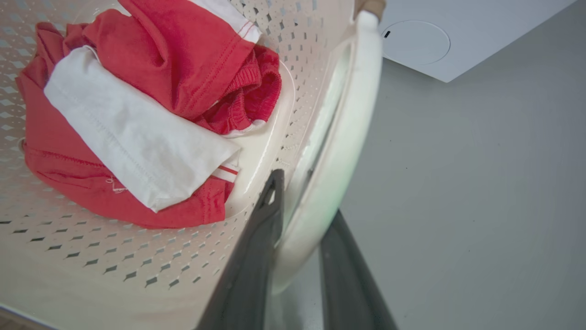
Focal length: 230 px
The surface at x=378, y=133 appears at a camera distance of 46 centimeters.
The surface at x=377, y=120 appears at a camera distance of 46 centimeters.
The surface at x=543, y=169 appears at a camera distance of 46 centimeters.
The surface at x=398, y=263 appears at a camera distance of 43 centimeters.
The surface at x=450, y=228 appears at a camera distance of 44 centimeters.
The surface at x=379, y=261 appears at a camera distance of 43 centimeters.
